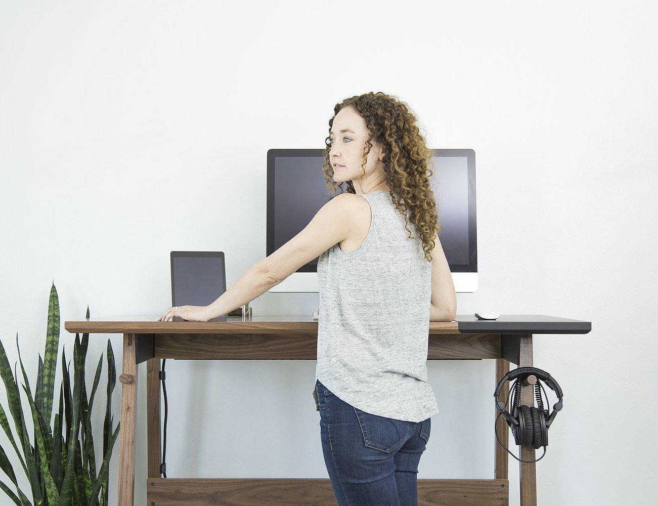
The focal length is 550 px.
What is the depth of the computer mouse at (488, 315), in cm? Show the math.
Edge pixels: (474, 316), (499, 316)
Actual size parallel to the image plane ≈ 7.4 cm
Size in the image = 499 - 474 = 25 px
Distance from the camera = focal length * actual size / size in the image = 550 * 7.4 / 25 = 162.8 cm
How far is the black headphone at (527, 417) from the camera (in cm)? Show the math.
Edge pixels: (529, 366), (529, 447)
Actual size parallel to the image plane ≈ 22.4 cm
Size in the image = 447 - 366 = 81 px
Distance from the camera = focal length * actual size / size in the image = 550 * 22.4 / 81 = 152.1 cm
